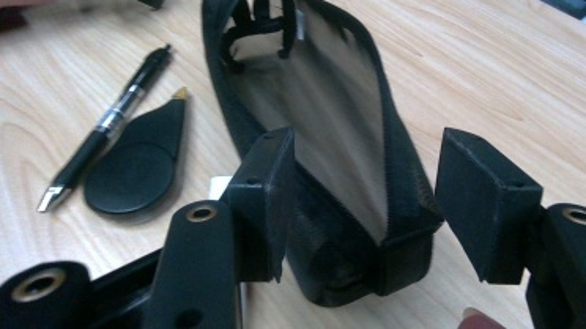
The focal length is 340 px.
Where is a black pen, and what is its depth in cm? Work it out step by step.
Pixel: (109, 125)
Edge pixels: (42, 211), (169, 46)
Apparent size = sqrt((169 - 42)**2 + (211 - 46)**2) = 208 px
Actual size ~ 14.4 cm
Distance = focal length * actual size / apparent size = 340 * 14.4 / 208 = 23.5 cm
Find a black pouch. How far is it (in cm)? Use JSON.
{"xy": [293, 57], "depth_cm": 28.3}
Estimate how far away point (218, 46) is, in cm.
17.2
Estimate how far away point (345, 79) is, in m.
0.28
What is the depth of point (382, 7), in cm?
34.7
